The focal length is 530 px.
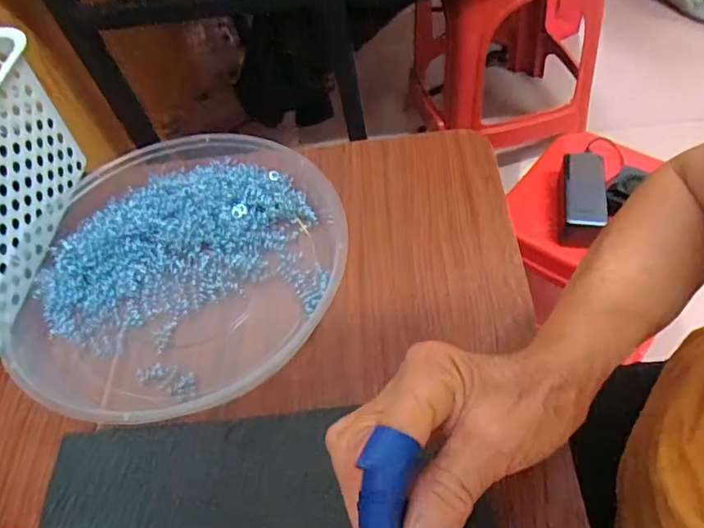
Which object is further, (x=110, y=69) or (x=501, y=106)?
(x=501, y=106)

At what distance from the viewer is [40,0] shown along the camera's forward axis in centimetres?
72.4

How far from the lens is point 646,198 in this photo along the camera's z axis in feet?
1.066

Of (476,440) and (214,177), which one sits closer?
(476,440)

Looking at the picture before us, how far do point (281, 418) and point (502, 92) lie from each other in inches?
48.41

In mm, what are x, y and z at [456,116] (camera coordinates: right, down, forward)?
(213, -298, 1070)

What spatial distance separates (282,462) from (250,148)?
251 mm

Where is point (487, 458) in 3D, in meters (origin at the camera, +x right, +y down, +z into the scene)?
(0.052, 0.075, 0.196)

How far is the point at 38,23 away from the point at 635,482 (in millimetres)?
866

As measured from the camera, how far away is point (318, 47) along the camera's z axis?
1.011 m

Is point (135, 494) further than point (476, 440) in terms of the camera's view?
Yes

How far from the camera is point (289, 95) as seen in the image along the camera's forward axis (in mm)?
1148

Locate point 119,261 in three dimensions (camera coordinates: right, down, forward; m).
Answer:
(-0.170, -0.001, 0.400)

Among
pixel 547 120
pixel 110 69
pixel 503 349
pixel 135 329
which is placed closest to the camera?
pixel 503 349

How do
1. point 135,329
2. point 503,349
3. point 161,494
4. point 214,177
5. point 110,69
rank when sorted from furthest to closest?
point 110,69 > point 214,177 > point 135,329 > point 503,349 > point 161,494

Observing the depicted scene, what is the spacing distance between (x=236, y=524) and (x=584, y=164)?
624 mm

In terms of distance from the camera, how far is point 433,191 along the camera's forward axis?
41.6 centimetres

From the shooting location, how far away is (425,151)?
1.452 feet

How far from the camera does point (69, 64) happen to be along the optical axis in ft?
2.623

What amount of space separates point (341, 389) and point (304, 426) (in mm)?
34

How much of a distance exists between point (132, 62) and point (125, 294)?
877 mm

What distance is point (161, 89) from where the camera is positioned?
116.1 cm

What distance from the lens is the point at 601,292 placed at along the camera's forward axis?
270 millimetres
